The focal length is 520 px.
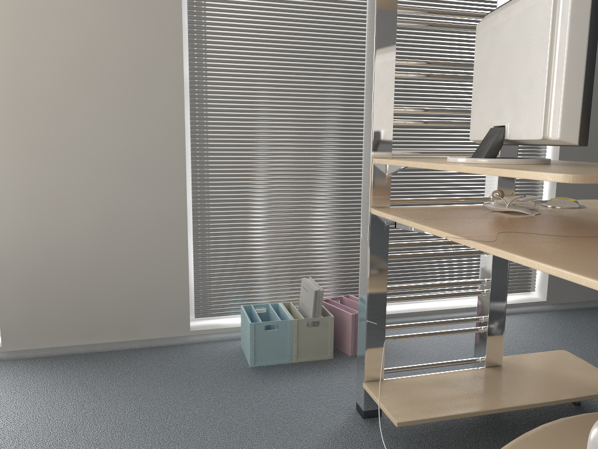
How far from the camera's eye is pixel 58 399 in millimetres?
1894

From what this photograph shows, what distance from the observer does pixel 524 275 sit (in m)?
2.98

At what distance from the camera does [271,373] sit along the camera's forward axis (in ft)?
6.97

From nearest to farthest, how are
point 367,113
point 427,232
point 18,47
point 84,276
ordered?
point 427,232, point 367,113, point 18,47, point 84,276

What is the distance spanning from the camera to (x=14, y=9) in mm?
2058

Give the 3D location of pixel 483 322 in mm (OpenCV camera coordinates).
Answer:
(669, 354, 1874)

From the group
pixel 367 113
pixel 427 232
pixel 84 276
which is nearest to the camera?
pixel 427 232

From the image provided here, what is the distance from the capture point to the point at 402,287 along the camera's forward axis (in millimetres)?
1767

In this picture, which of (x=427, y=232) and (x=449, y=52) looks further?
(x=449, y=52)

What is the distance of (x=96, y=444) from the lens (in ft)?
5.30

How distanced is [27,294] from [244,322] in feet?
3.08

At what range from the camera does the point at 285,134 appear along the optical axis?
8.16ft

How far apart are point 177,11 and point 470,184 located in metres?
1.71

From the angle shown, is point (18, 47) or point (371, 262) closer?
point (371, 262)

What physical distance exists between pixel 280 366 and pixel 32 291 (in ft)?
3.67

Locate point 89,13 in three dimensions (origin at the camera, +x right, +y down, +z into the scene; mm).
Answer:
(-864, -868, 2130)

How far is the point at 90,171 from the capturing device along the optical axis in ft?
7.30

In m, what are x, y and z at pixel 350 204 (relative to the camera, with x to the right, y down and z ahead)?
(0.26, -0.10, 2.64)

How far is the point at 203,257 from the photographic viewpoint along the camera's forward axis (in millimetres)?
2482

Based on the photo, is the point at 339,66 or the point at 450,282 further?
the point at 339,66

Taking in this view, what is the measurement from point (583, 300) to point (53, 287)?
2854 mm

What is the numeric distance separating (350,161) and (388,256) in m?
1.00

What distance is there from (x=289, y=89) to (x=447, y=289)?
138 centimetres
